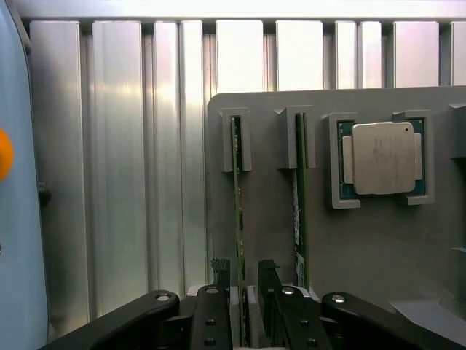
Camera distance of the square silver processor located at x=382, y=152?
Around 17.1 cm.
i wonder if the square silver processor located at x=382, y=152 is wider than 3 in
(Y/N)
N.
